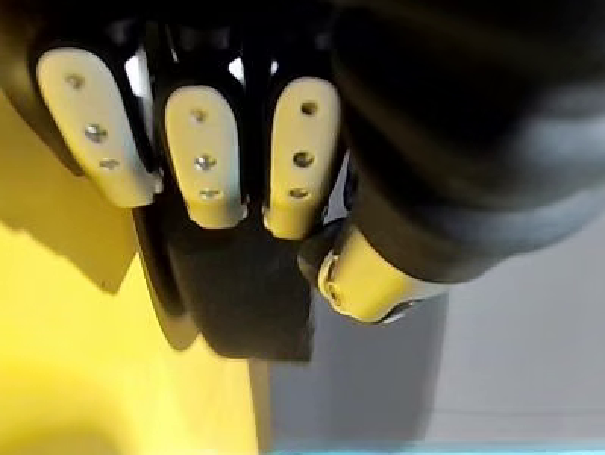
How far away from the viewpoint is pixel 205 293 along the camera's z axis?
0.153 meters

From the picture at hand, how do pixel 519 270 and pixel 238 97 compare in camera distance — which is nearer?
pixel 238 97

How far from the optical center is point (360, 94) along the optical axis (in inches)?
2.72

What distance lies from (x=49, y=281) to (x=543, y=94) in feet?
0.304

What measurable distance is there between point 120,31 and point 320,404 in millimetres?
747

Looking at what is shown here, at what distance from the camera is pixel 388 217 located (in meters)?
0.072

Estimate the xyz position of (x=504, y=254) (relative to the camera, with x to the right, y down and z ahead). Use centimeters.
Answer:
(3.5, 0.5, 8.2)

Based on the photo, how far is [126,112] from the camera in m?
0.086

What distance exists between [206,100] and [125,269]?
6.4cm

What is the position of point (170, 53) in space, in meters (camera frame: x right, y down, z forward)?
(-0.023, -0.030, 0.085)

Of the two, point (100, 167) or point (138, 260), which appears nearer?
point (100, 167)

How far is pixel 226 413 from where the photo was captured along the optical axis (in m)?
0.204

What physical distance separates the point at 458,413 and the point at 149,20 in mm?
829

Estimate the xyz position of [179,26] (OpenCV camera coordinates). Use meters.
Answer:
(-0.020, -0.032, 0.079)

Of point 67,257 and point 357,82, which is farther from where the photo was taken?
point 67,257

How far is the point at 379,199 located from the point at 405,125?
0.012 metres

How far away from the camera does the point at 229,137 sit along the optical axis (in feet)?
0.286

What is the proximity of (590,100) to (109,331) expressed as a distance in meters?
0.109

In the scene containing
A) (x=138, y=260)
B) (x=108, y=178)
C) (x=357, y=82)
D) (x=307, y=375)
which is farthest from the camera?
(x=307, y=375)

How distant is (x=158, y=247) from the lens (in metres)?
0.144

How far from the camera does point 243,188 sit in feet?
0.334

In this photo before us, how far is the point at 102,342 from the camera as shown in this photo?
11.0cm

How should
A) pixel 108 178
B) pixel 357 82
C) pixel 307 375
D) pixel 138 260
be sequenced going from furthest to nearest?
pixel 307 375 > pixel 138 260 > pixel 108 178 > pixel 357 82
